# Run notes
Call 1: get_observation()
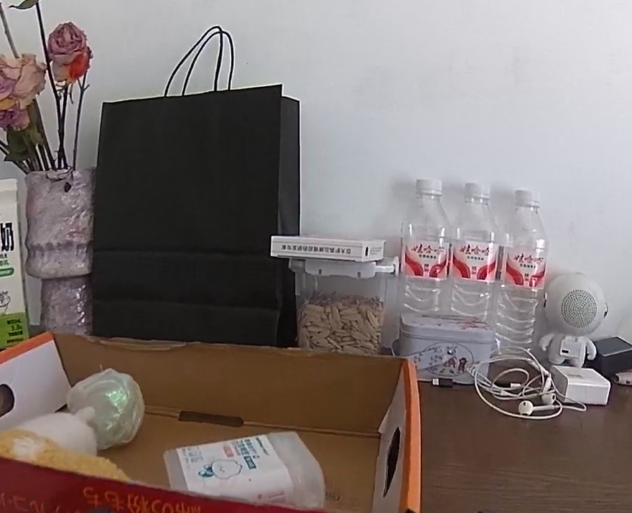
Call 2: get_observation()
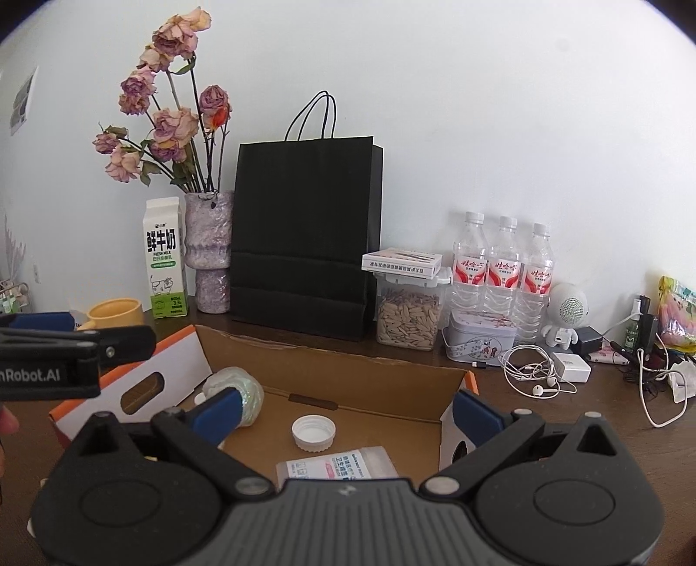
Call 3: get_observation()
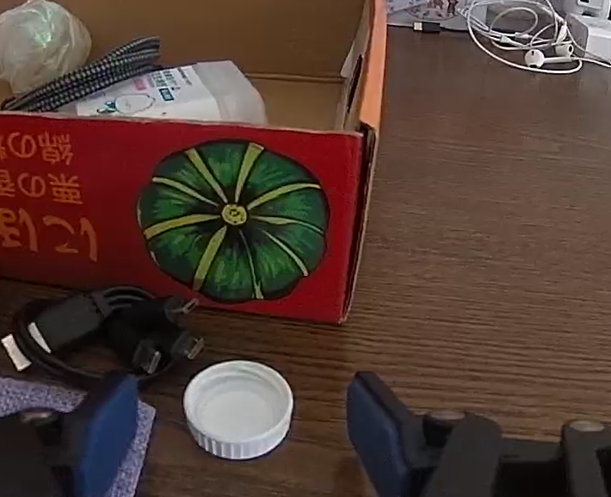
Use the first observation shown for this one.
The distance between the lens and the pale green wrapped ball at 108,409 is 35.4 cm.
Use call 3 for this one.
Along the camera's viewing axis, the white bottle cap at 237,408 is 17.6 cm out.
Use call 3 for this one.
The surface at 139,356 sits 18.2 cm from the camera.
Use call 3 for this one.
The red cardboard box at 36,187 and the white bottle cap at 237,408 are 9.6 cm apart.
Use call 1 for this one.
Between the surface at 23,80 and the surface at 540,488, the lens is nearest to the surface at 540,488.
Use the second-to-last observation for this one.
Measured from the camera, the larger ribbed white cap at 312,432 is 29.4 cm away.
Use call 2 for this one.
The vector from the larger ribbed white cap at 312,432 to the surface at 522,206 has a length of 51.3 cm.
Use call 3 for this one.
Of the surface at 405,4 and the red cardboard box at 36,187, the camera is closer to the red cardboard box at 36,187.
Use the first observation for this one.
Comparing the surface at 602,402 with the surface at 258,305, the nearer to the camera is the surface at 602,402.
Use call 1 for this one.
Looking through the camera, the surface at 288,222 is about 64.3 cm away.
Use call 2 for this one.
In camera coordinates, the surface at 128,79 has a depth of 33.1 cm.
